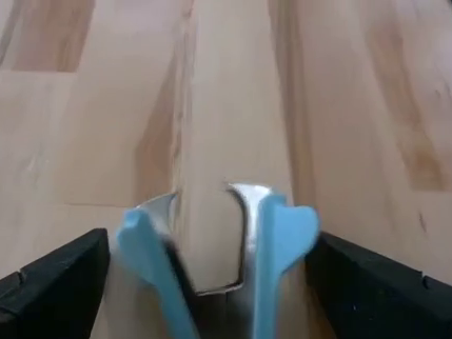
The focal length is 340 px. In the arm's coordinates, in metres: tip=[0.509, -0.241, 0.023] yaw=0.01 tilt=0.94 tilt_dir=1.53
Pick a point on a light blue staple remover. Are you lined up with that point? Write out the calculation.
Light blue staple remover: pixel (220, 319)
Where the gripper would land, going straight down: (208, 252)
Error right in the picture ≈ 0.001 m
Error up in the picture ≈ -0.024 m
Picture right, in the arm's axes = (cos(yaw), sin(yaw)) = (cos(0.01), sin(0.01)) = (1.000, 0.010)
Picture up, in the arm's axes = (-sin(yaw), cos(yaw)) = (-0.010, 1.000)
Move = error right · picture right + error up · picture up = 0.001 · (1.000, 0.010) + (-0.024) · (-0.010, 1.000) = (0.001, -0.024) m
Target = tip + move = (0.509, -0.241) + (0.001, -0.024) = (0.510, -0.265) m
Distance to move = √(0.001² + (-0.024)²) = 0.024 m
Lined up (within 0.02 m)? 0.024 ≥ 0.02, so no
